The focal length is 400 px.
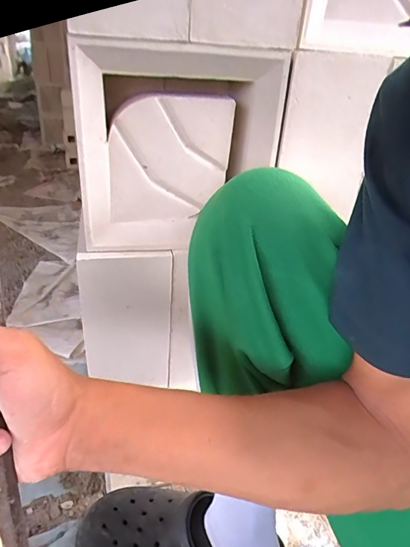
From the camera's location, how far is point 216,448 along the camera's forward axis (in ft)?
0.849

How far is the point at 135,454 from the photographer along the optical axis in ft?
0.825

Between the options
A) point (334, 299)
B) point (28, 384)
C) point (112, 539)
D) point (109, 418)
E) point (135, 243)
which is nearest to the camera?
point (28, 384)

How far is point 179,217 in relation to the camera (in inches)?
17.72

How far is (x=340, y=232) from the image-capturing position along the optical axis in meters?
0.331

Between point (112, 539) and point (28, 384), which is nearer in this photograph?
point (28, 384)

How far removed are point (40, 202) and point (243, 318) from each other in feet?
4.767

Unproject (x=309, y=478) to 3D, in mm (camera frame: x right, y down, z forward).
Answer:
(70, 136, 265)

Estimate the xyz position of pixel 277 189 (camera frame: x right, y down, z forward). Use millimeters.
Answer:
(60, -70, 332)

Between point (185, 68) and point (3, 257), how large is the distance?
3.262 ft

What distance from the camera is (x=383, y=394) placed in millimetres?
286

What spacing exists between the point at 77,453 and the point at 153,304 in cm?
23.8

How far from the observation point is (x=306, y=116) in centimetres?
40.2

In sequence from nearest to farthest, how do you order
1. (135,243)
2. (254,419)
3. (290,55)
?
(254,419) < (290,55) < (135,243)

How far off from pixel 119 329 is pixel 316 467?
0.271 m

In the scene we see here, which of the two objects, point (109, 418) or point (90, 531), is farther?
point (90, 531)

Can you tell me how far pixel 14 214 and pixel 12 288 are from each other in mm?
490

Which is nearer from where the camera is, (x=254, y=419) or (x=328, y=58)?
(x=254, y=419)

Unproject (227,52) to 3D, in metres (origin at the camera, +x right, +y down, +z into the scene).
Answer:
(0.020, -0.202, 0.363)

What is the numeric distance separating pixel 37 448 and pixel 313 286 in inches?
8.98

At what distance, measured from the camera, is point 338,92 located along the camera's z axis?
1.294ft

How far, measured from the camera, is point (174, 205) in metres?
0.444

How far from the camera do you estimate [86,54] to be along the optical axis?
0.352 meters
